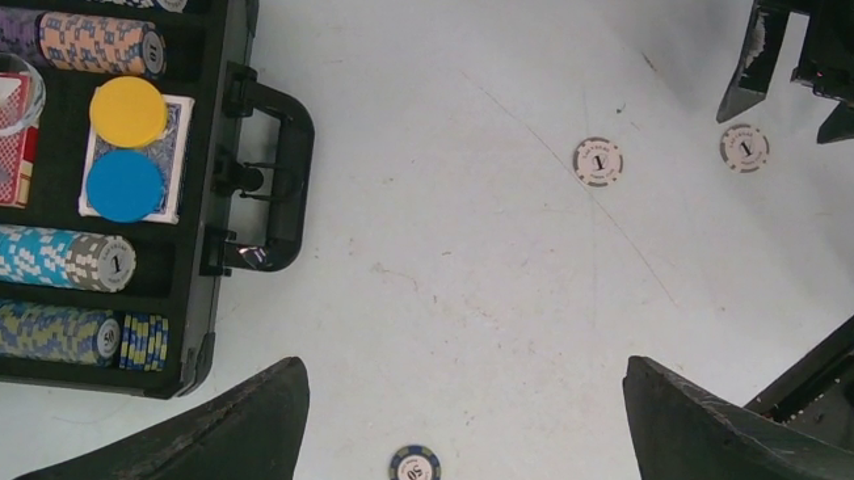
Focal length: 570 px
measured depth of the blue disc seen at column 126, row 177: 0.384 m
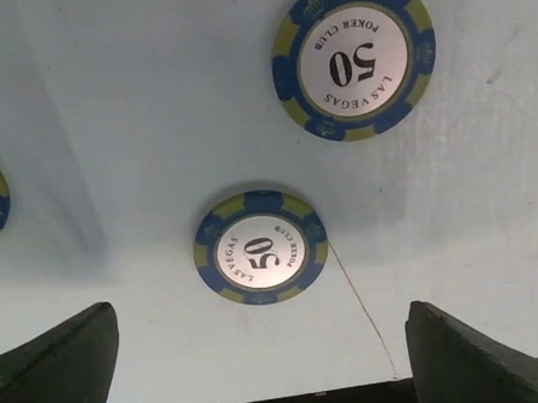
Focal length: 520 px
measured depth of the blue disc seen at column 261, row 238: 0.153 m
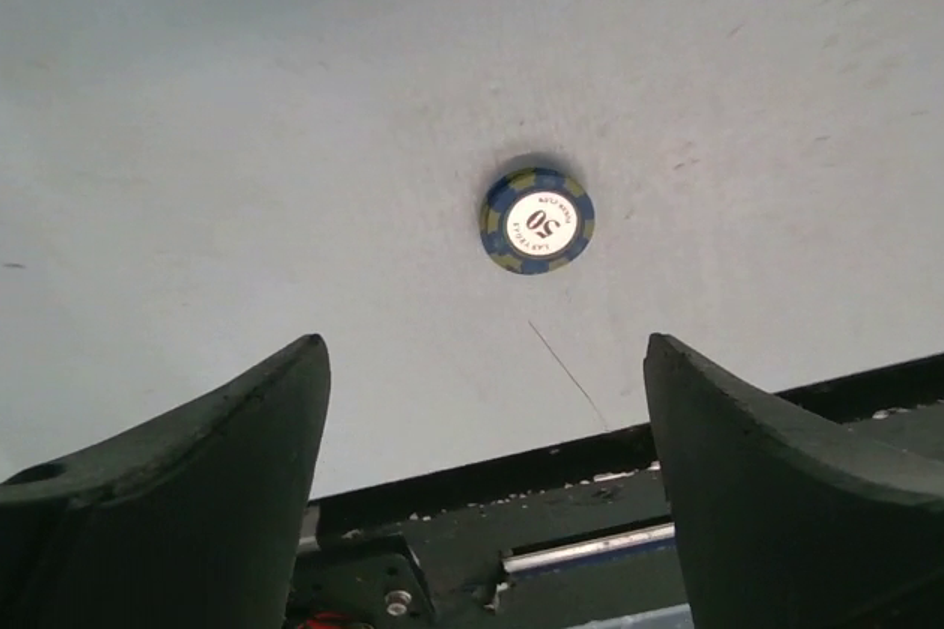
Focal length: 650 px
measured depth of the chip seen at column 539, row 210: 0.240 m
